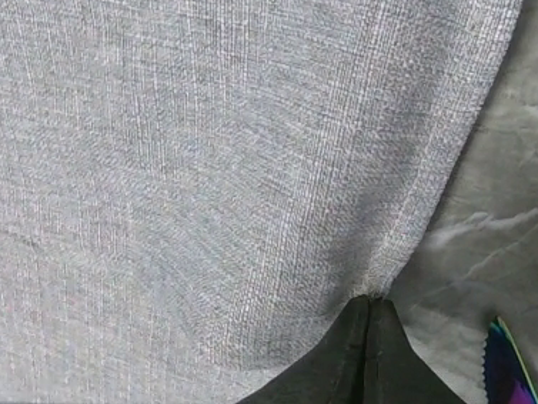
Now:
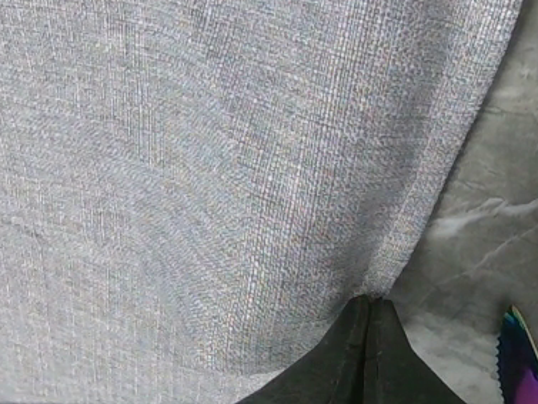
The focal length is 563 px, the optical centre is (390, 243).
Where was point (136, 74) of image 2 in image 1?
[132, 87]
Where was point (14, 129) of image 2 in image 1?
[13, 140]
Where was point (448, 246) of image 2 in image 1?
[436, 259]
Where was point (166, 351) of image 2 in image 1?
[159, 360]
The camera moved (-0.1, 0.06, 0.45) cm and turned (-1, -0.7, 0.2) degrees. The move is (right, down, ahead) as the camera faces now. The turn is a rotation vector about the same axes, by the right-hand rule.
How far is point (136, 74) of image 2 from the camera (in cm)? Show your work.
Match in image 1: (132, 87)
Lens distortion: small
Corrected for the turn = (132, 87) rotated by (1, 0.7, -0.2) degrees = (138, 78)
Parallax in y = 78 - 74 = 4 px, too small to triangulate
Depth ≈ 14.5 cm
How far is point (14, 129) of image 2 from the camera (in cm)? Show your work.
Match in image 1: (13, 140)
Lens distortion: too large to triangulate
Depth ≈ 16.4 cm
